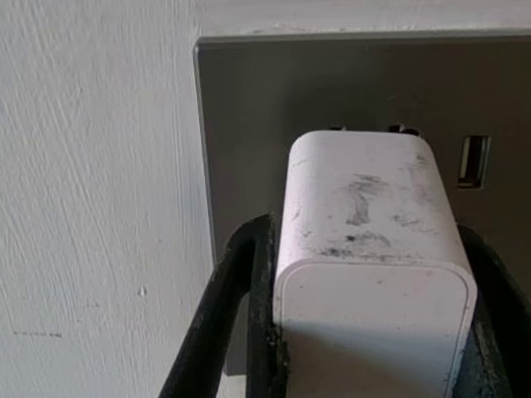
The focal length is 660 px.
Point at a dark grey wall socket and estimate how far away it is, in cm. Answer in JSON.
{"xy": [405, 86], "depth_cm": 13.9}
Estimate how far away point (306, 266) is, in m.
0.092
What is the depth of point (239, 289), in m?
0.112
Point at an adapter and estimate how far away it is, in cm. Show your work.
Position in the image: (370, 339)
Opposite edges: (273, 315), (470, 327)
Size in the image = sqrt((470 - 273)**2 + (327 - 315)**2) = 197 px
True size ~ 2.9 cm
Depth = focal length * true size / size in the image = 660 * 2.9 / 197 = 9.7 cm
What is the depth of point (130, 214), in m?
0.165
